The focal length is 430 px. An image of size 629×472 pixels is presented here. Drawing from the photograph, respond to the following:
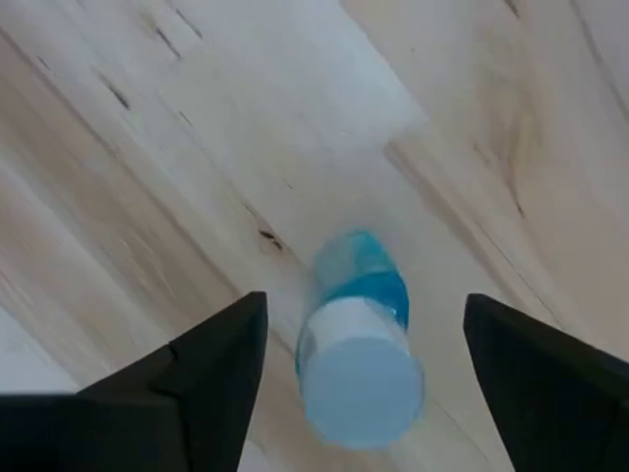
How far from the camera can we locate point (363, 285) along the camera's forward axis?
0.10 meters

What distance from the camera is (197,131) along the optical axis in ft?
0.52

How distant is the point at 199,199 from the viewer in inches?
6.35

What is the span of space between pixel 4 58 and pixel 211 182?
0.09m

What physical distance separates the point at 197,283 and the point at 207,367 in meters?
0.10

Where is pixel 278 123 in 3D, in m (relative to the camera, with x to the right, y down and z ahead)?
(-0.013, -0.041, 0.155)

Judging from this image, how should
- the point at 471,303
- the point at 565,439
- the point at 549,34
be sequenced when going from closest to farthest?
the point at 565,439 → the point at 471,303 → the point at 549,34

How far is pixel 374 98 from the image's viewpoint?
151mm

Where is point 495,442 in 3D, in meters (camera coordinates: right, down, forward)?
(0.074, 0.084, 0.169)

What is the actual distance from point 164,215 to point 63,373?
0.08 m

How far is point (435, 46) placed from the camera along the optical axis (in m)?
0.15

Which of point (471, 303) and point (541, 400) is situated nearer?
point (541, 400)

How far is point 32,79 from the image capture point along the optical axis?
0.519 ft

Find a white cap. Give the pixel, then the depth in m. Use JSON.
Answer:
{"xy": [357, 338], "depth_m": 0.073}

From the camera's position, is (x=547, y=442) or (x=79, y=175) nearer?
(x=547, y=442)

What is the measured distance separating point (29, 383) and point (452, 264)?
0.18m

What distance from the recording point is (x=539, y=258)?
0.16m

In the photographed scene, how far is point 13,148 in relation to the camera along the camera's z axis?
16.3cm
